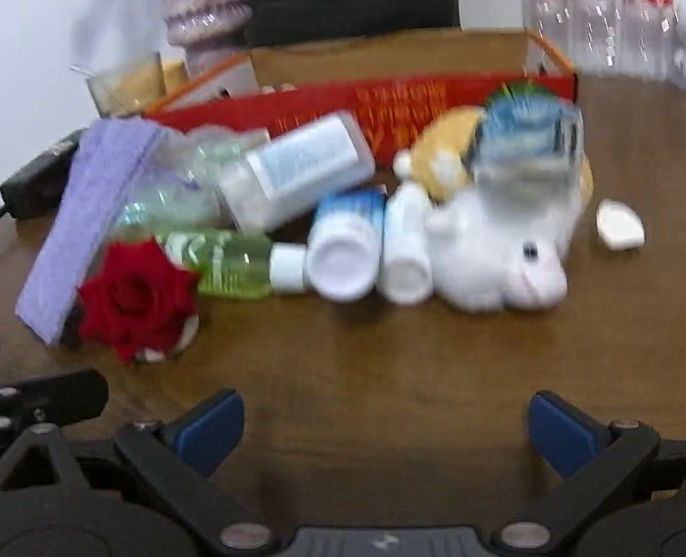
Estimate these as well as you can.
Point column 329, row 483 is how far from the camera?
152 mm
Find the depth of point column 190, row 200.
242 mm
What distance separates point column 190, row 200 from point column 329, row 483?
161 mm
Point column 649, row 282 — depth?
200 mm
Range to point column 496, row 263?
183 mm
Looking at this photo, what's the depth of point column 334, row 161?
249 mm
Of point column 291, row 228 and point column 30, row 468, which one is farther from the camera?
Point column 291, row 228
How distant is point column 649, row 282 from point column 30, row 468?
249 mm
